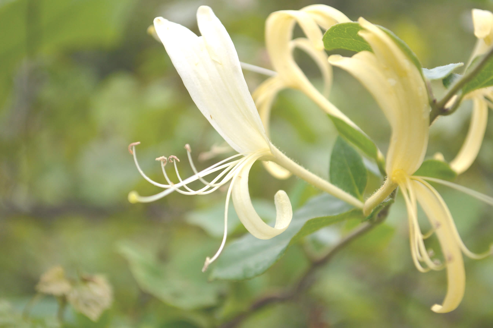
Input: Can u tell how long the flower petal at 214,79 is
Output: Around 21mm.
Input: what's the real distance the flower petal at 214,79 to the green leaf at 275,247
Output: Around 30mm.
